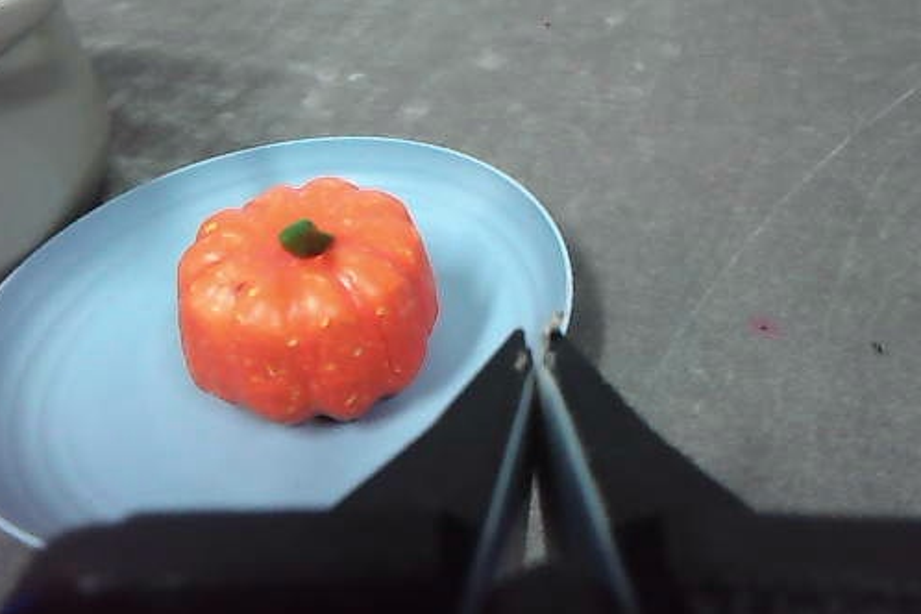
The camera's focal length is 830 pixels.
1. Versus the pumpkin, is the blue plate @ (80,422) further right or further left in the image?
[A] left
[B] right
A
2. Does the pumpkin need to move down or up in the image so that it reaches the blue plate @ (80,422)?
[A] down
[B] up
A
3. With the gripper fingers opening to 200 millimeters, is the pumpkin too wide to fit between them?
[A] Yes
[B] No
B
